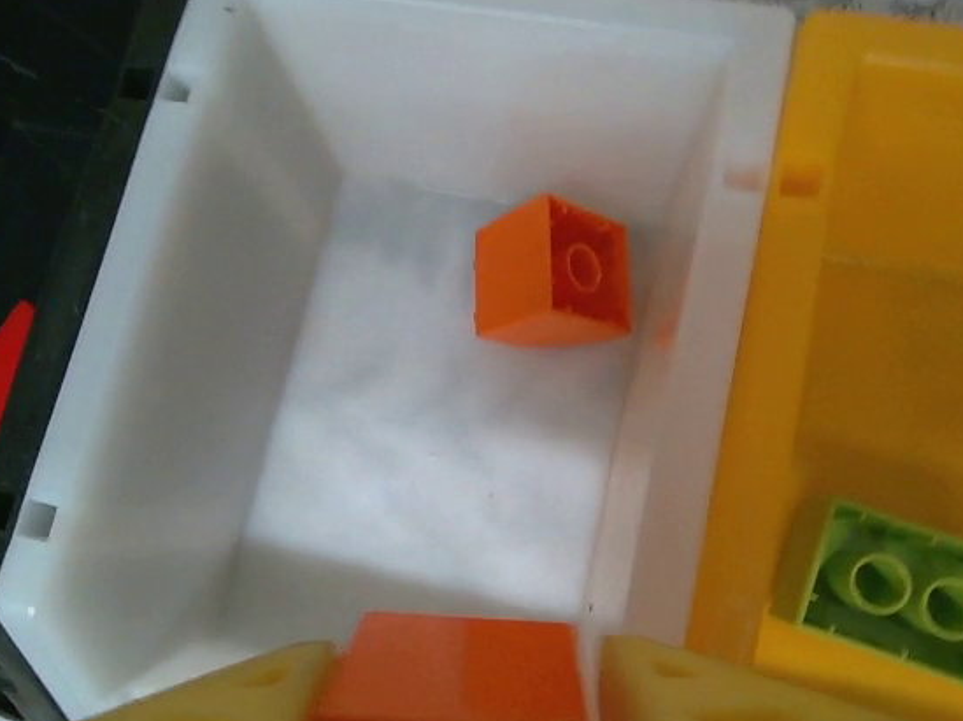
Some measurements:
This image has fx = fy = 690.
From the camera's view, the space between the orange plastic brick at pixel [553, 260] and the green lego at pixel [888, 585] lies on which side of the green lego at pixel [888, 585], left or right?
left
A horizontal line sweeps up the photo from the bottom edge. Which of the orange plastic brick at pixel [553, 260] or the green lego at pixel [888, 585] does it touch first?
the green lego
If a spotlight sweeping sideways lit the orange plastic brick at pixel [553, 260] first and then the green lego at pixel [888, 585], which way was it moving, left or right?
right
